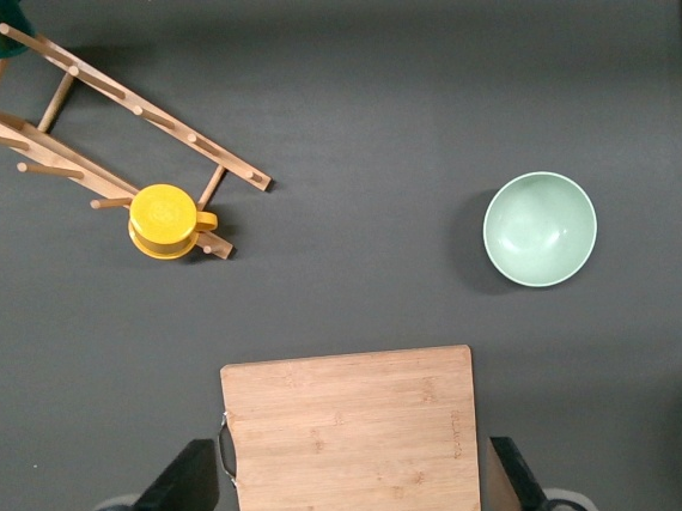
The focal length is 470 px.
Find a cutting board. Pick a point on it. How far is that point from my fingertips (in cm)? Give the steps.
Where the fingertips would meet: pixel (353, 467), depth ≈ 16.4 cm
Cutting board: pixel (348, 439), depth ≈ 62.3 cm
Forward = object depth − fingertip depth = 62.3 − 16.4 = 45.9 cm
Right of the fingertips ≈ -3.6 cm
Down from the fingertips ≈ 13.6 cm
Distance = √(forward² + right² + down²) = √(45.9² + (-3.6)² + 13.6²) = 48.0 cm
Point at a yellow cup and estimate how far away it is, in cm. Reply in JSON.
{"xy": [168, 221], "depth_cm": 49.7}
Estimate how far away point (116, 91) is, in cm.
51.6
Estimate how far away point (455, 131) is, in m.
0.589
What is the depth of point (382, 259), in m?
0.608
